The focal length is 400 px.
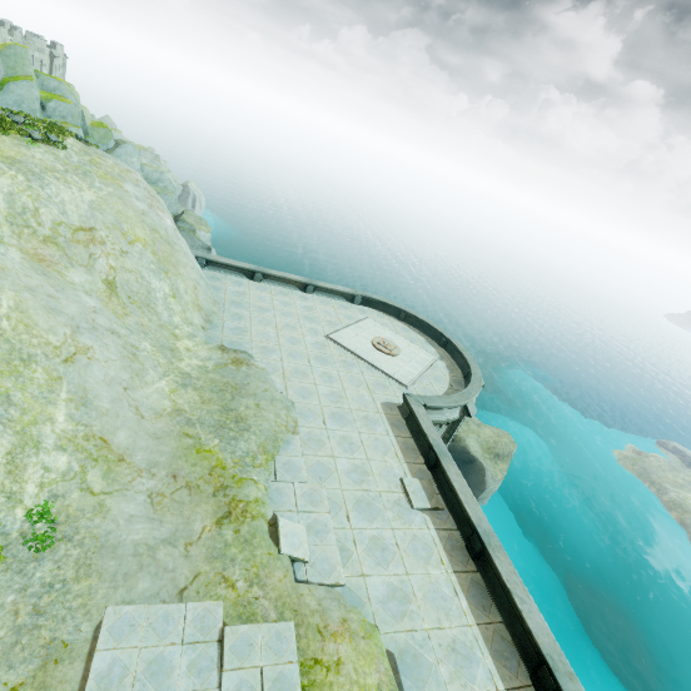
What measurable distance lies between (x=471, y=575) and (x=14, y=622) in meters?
11.9

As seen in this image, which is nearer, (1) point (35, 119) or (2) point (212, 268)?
(1) point (35, 119)

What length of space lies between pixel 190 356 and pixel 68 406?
5908 millimetres

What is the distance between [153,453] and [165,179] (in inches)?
925

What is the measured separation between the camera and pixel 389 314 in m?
30.3

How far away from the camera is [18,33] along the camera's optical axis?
50.9m

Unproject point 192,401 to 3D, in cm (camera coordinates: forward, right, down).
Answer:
(1479, -561, 200)

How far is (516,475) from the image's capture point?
1600 inches

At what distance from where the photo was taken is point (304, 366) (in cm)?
2030

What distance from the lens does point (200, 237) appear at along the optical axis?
28054mm

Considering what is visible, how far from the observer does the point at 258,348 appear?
20193 millimetres

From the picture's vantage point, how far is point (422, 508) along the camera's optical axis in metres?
14.9

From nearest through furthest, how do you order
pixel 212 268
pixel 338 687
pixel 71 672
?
pixel 71 672 < pixel 338 687 < pixel 212 268

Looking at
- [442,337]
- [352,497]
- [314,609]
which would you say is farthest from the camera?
[442,337]

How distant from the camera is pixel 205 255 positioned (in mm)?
25515

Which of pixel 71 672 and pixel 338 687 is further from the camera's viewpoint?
pixel 338 687

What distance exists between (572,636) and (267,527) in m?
27.0

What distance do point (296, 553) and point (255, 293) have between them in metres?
17.3

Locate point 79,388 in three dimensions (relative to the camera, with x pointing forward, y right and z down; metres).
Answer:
(12.09, -7.97, 1.27)

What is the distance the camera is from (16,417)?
1024cm

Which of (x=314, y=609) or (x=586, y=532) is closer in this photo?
(x=314, y=609)

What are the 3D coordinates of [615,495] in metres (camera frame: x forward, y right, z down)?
(42.57, 28.05, 15.44)

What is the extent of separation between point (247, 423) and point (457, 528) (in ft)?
27.9
